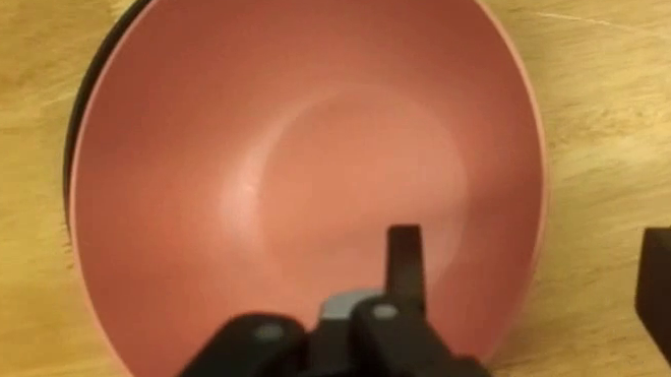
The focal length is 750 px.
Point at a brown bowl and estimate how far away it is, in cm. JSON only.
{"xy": [312, 130], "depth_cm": 31.8}
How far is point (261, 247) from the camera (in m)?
0.323
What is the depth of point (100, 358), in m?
0.342
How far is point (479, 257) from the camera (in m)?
0.293
